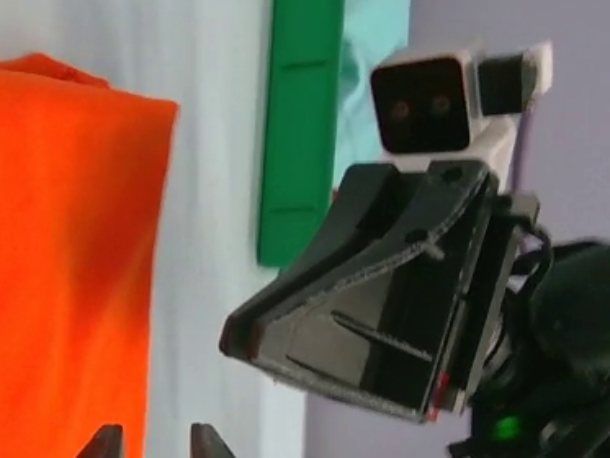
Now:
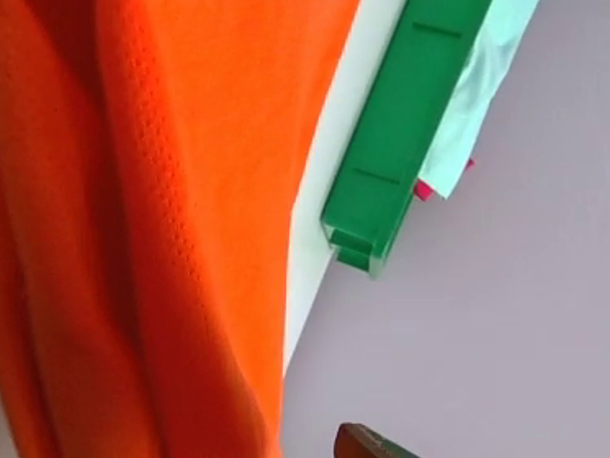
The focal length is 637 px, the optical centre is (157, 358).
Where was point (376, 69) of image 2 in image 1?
[260, 116]
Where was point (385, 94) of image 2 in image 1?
[278, 134]
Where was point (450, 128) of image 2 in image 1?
[366, 140]
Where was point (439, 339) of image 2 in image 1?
hidden
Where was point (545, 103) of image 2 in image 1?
hidden
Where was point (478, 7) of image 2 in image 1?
[334, 32]
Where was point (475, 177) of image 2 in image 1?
hidden
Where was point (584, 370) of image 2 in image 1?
hidden
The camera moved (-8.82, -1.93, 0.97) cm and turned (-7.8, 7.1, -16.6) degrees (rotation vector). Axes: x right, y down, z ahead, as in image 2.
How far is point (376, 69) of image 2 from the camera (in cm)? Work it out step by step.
Match in image 1: (260, 116)
Lens distortion: small
With the camera's turn undone = (260, 116) rotated by (7.8, -7.1, 16.6) degrees = (265, 49)
Disparity in x = 265 - 376 = -111 px
Pixels from centre = 265 - 157 = 108 px
Depth = (focal length * move right - pixels from centre * move ahead) / disparity = (637 * (-8.82) - 108 * 0.97) / (-111) = (-5618.34 - 104.76) / (-111) = -5723.1 / (-111) = 51.6 cm
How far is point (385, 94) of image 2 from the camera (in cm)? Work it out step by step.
Match in image 1: (278, 134)
Lens distortion: small
With the camera's turn undone = (278, 134) rotated by (7.8, -7.1, 16.6) degrees = (276, 74)
Disparity in x = 276 - 385 = -109 px
Pixels from centre = 276 - 157 = 119 px
Depth = (focal length * move right - pixels from centre * move ahead) / disparity = (637 * (-8.82) - 119 * 0.97) / (-109) = (-5618.34 - 115.43) / (-109) = -5733.77 / (-109) = 52.6 cm
